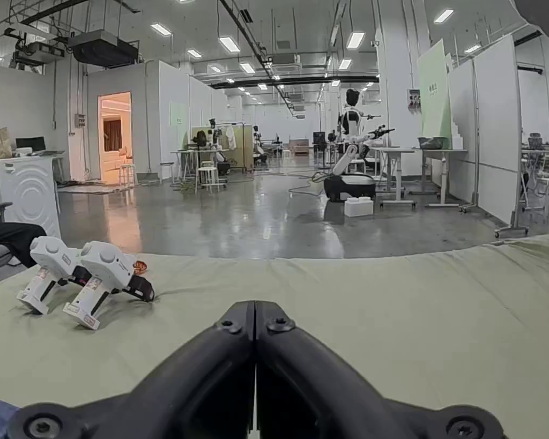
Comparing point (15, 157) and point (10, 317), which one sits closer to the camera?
point (10, 317)

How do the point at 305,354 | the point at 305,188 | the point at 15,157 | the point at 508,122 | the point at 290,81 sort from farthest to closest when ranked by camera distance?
the point at 290,81 → the point at 305,188 → the point at 508,122 → the point at 15,157 → the point at 305,354

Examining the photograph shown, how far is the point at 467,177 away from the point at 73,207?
18.837 ft

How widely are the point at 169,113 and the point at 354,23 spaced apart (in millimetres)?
4876

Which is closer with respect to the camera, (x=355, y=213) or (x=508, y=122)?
(x=508, y=122)

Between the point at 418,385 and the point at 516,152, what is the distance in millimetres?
2624

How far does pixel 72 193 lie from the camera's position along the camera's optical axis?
540.1cm

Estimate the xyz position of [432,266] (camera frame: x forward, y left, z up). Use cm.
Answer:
(84.5, -47.6, -15.3)

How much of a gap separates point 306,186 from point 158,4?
542.5cm

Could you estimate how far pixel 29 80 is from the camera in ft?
16.598

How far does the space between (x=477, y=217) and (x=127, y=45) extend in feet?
24.321

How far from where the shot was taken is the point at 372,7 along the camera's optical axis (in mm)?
5302

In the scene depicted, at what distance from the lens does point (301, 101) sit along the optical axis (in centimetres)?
679.7

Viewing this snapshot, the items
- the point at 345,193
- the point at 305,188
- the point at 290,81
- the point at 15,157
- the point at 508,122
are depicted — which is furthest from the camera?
the point at 290,81

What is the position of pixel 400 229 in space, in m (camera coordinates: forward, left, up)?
(2.819, -1.228, -0.120)

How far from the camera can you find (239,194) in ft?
16.330

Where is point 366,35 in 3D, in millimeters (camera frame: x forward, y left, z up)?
(5917, -2219, 4147)

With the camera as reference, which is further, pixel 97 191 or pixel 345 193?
pixel 97 191

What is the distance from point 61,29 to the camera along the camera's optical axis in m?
4.891

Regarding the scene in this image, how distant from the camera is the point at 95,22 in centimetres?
517.9

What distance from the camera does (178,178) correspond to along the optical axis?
21.397 ft

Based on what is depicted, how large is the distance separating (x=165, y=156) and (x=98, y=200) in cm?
220.0

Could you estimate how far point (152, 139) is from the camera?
251.00 inches
